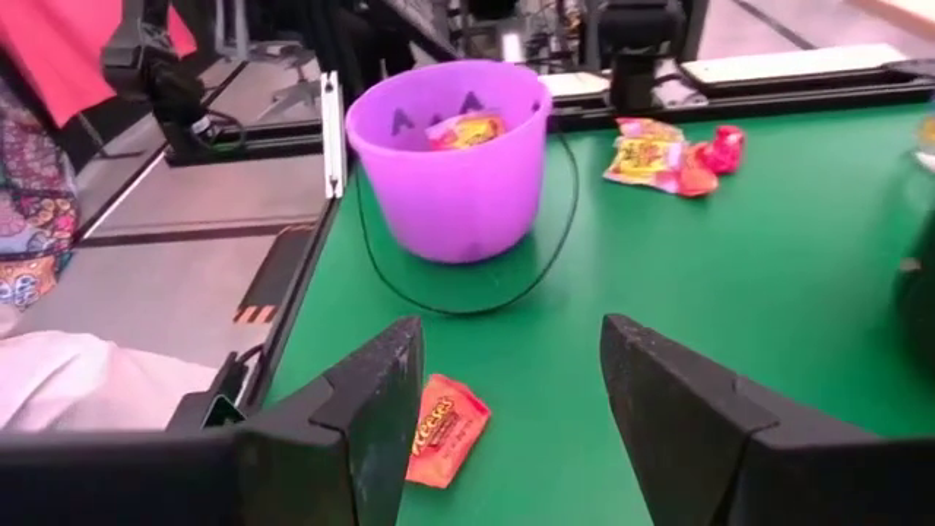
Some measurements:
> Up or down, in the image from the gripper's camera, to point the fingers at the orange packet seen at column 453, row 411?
Down.
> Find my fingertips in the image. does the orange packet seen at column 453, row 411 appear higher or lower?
Lower.
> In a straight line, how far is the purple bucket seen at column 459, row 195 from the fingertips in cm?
26.6 centimeters.
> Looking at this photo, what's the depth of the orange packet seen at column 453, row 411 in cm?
32.4 centimeters.
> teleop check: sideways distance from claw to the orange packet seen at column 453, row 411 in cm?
1.9 centimeters to the left.
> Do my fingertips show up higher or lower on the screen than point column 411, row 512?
Higher.
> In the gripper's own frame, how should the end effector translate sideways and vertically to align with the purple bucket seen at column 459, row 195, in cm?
1.6 centimeters to the left; 2.6 centimeters down.
